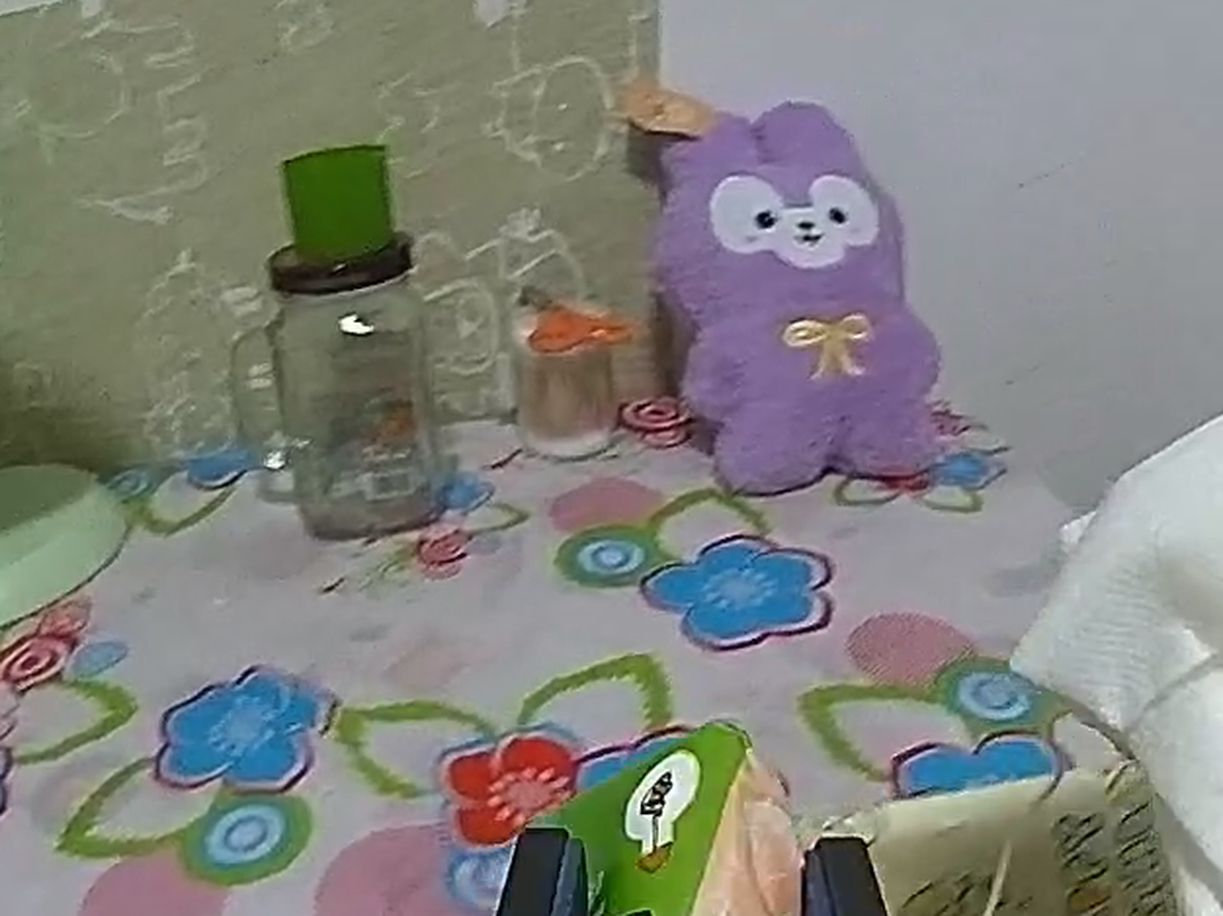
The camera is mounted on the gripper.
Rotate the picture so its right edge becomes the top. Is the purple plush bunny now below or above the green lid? Above.
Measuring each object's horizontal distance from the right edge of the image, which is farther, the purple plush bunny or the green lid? The green lid.
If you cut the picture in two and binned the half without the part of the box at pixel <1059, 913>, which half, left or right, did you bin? Left.
